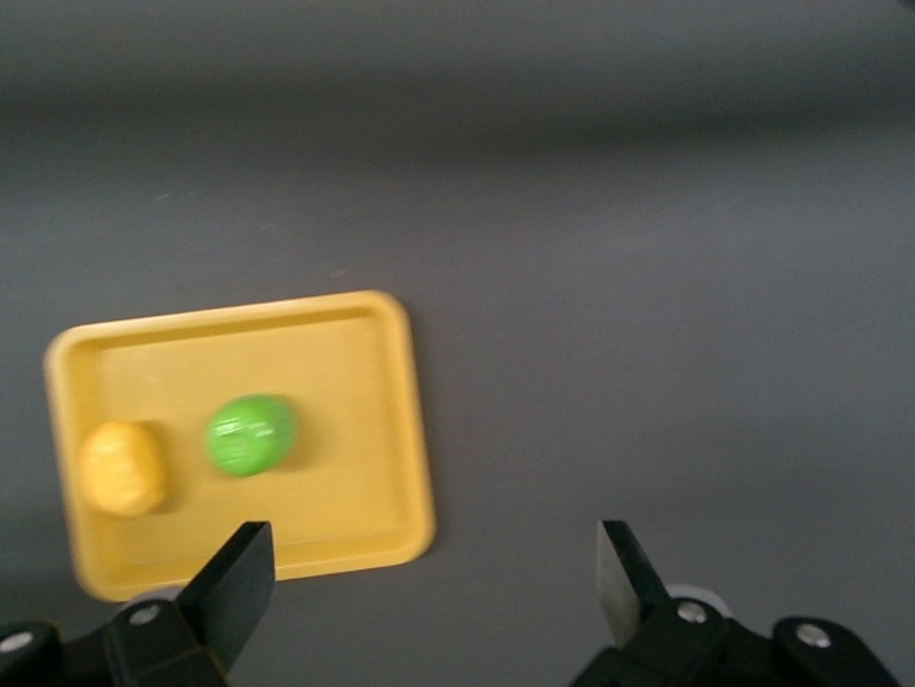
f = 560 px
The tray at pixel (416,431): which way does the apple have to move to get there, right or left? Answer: right
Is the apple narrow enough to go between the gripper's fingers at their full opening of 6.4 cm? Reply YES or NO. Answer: NO
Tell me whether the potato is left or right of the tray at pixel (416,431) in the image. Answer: left
